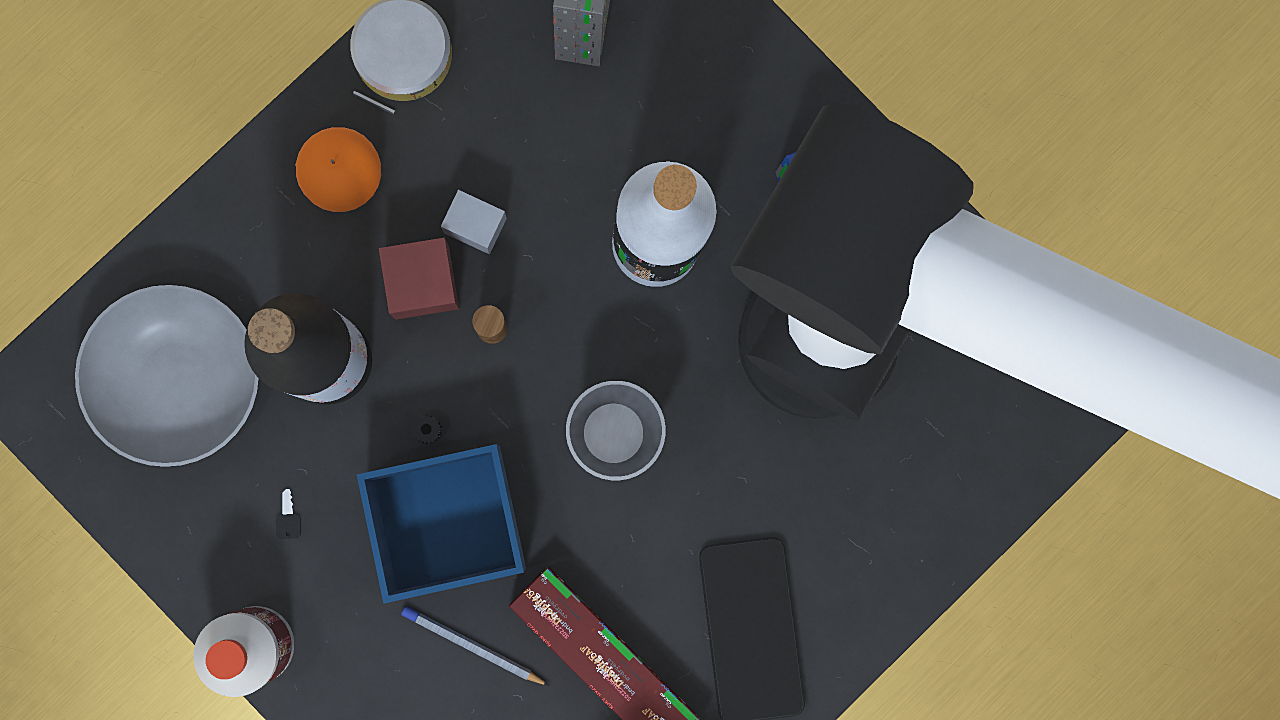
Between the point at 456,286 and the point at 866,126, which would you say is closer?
the point at 866,126

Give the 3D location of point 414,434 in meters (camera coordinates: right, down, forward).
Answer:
(-0.191, 0.063, 1.533)

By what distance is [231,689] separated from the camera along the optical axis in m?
1.43

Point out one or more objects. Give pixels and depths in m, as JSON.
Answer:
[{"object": "bin", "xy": [441, 523], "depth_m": 1.544}, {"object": "bowl", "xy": [165, 376], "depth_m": 1.543}]

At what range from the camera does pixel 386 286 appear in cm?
150.4

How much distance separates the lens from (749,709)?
1.54 metres

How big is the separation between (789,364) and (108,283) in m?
0.60

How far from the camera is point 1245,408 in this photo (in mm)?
1081

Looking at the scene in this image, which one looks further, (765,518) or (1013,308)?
(765,518)

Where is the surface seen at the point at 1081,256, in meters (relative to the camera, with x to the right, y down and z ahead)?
(0.609, -0.143, 2.492)

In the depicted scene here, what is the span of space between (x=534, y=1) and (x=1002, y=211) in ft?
3.58

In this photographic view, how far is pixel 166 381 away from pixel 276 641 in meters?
0.25

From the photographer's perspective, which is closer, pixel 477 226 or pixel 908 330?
pixel 908 330

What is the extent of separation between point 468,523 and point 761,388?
0.904 feet

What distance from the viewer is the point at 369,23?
153.9 centimetres

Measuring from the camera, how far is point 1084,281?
1.07 meters

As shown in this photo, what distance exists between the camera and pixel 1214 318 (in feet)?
8.18

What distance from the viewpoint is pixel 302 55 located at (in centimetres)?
247.1
